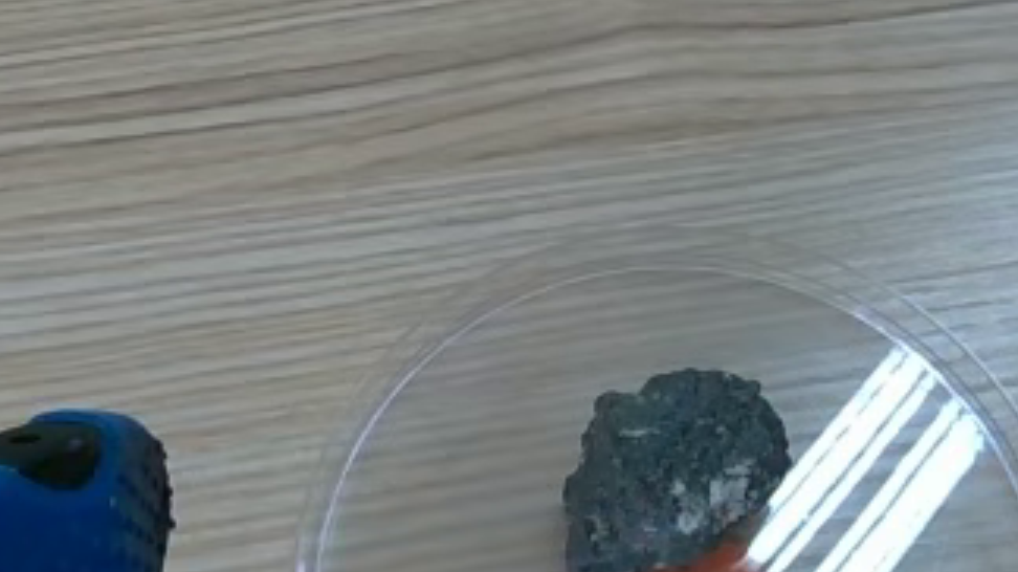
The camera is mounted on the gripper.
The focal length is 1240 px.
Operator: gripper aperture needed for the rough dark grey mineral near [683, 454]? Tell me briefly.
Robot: The real width of the rough dark grey mineral near [683, 454] is roughly 1.2in.
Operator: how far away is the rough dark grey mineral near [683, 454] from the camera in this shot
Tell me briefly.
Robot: The distance from the camera to the rough dark grey mineral near [683, 454] is 6.1in.
